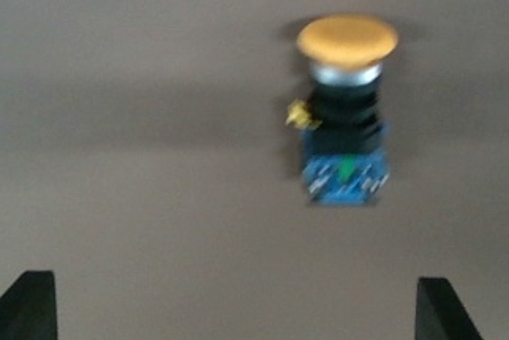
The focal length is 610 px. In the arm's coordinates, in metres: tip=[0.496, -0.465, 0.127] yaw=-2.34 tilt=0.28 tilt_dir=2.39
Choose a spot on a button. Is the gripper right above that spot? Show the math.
Button: pixel (343, 108)
Spot straight below the gripper: (250, 113)
Error right in the image ~ 0.040 m
Error up in the image ~ 0.011 m
Image right, in the arm's axes = (cos(yaw), sin(yaw)) = (cos(-2.34), sin(-2.34)) = (-0.696, -0.718)
Image up, in the arm's axes = (-sin(yaw), cos(yaw)) = (0.718, -0.696)
Move = error right * image right + error up * image up = 0.040 * (-0.696, -0.718) + 0.011 * (0.718, -0.696) = (-0.020, -0.036) m
New position = tip + move = (0.496, -0.465) + (-0.020, -0.036) = (0.476, -0.501) m
Distance to move = sqrt((-0.020)**2 + (-0.036)**2) = 0.041 m
Lined up (within 0.02 m)? 0.041 >= 0.02, so no
